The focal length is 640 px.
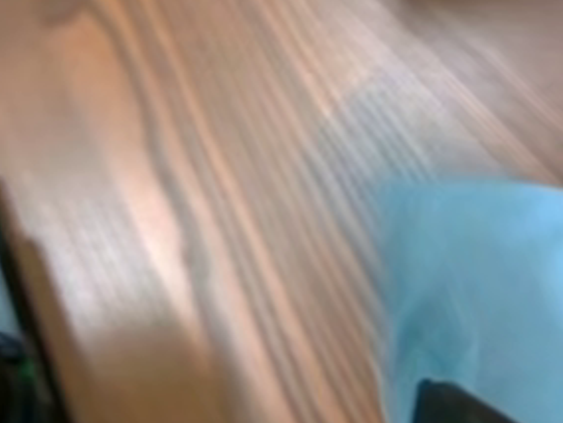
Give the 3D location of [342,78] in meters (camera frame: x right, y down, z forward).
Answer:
(0.031, -0.069, 0.336)

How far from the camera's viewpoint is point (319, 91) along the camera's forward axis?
0.34 metres

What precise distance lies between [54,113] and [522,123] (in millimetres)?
275

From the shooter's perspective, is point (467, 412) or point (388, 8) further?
point (388, 8)

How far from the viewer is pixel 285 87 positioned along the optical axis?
1.136 ft

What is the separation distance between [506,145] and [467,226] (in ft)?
0.13

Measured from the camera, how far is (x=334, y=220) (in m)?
0.32

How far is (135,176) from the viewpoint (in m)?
0.37

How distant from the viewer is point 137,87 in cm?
38.3

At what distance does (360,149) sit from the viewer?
324 mm

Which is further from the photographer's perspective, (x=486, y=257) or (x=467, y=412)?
(x=486, y=257)

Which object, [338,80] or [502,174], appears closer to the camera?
[502,174]

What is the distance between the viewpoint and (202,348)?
1.080ft

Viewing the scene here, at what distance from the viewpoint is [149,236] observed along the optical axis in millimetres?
355

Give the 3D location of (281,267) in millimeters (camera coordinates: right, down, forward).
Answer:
(-1, 28, 325)

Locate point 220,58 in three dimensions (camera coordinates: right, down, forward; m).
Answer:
(-0.036, -0.089, 0.365)

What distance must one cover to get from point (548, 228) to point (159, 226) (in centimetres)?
19.1

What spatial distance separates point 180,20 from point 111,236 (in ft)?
0.45

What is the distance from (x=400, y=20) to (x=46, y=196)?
23.2 centimetres

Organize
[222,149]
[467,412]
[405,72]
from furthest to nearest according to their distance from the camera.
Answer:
[222,149] > [405,72] > [467,412]

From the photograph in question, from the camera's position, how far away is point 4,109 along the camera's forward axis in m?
0.42

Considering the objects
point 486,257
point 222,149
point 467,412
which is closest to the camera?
point 467,412

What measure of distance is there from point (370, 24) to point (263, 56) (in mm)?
60
